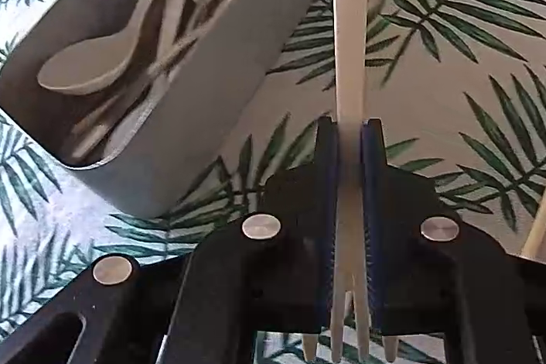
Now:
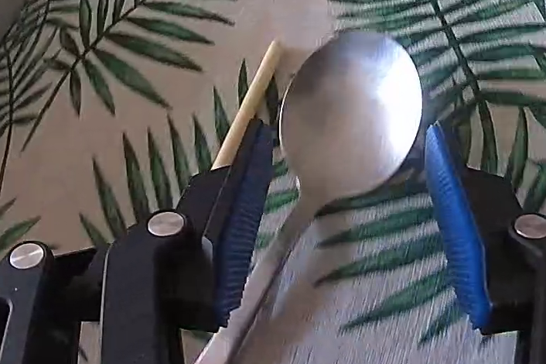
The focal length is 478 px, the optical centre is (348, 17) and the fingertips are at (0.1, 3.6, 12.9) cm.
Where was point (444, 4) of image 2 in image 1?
out of view
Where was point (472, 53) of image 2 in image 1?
out of view
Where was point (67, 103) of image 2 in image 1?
[423, 51]
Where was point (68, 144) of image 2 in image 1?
[434, 82]
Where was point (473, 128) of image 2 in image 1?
out of view
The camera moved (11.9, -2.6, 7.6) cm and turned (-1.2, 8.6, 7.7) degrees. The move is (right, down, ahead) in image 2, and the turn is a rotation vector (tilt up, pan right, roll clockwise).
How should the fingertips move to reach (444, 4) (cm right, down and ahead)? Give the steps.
Match in image 1: out of view, so can't triangulate
Depth ≈ 17.0 cm
Right of the camera = (x - centre x) * depth / focal length = (444 - 348) * 17.0 / 478 = 3.4 cm
Down from the camera = (y - centre y) * depth / focal length = (4 - 17) * 17.0 / 478 = -0.5 cm
Offset = (right, down, depth) - fingertips = (3.4, -0.5, 17.0) - (0.1, 3.6, 12.9) = (3.3, -4.1, 4.1) cm
Would closing now pinch that exact spot? no
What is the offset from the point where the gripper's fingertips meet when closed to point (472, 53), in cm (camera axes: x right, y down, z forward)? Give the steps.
Match in image 1: out of view, so can't triangulate
Depth ≈ 15.5 cm
Right of the camera = (x - centre x) * depth / focal length = (472 - 348) * 15.5 / 478 = 4.0 cm
Down from the camera = (y - centre y) * depth / focal length = (53 - 17) * 15.5 / 478 = 1.2 cm
Offset = (right, down, depth) - fingertips = (4.0, 1.2, 15.5) - (0.1, 3.6, 12.9) = (3.9, -2.4, 2.6) cm
Would closing now pinch that exact spot? no
